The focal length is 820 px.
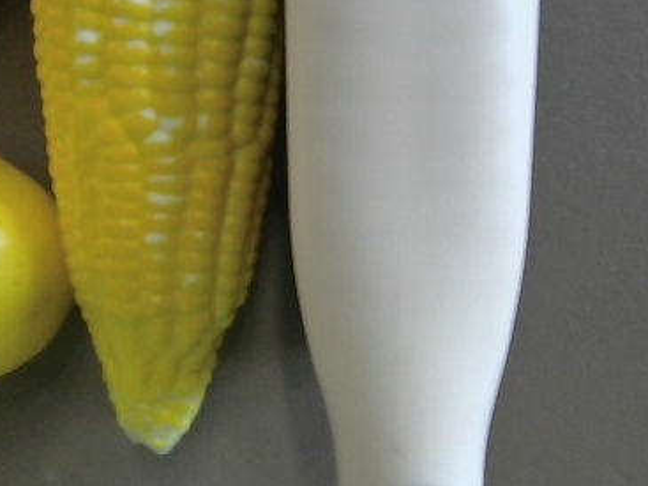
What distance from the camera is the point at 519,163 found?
0.123 metres

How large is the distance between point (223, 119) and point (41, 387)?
98mm

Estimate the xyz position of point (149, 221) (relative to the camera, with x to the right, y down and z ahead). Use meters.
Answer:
(-0.032, -0.004, 0.149)

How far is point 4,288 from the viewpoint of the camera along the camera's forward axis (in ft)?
0.537

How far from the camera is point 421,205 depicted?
117mm

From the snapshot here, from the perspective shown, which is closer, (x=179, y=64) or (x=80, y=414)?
(x=179, y=64)

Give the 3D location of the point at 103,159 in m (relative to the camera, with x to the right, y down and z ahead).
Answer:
(-0.040, -0.015, 0.147)

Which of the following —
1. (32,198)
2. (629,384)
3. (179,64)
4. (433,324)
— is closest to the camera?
(433,324)

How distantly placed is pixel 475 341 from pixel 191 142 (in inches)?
2.44

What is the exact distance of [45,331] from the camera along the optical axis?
178mm

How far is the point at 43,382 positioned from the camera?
206 millimetres

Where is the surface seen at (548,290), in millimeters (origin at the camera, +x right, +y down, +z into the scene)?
(52, 11, 188)

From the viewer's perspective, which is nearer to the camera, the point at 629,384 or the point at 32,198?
the point at 32,198

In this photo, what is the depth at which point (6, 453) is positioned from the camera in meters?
0.212

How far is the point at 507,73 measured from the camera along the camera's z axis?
118mm

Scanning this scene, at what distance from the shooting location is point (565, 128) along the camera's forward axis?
180 mm

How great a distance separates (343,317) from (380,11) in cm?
4.5

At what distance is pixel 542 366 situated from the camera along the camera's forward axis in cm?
19.3

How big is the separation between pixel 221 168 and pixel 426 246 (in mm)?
49

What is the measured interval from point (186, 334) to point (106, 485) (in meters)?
0.071

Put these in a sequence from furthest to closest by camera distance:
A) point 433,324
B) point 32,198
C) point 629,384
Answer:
point 629,384
point 32,198
point 433,324

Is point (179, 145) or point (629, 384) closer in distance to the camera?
point (179, 145)

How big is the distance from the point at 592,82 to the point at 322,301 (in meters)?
0.090
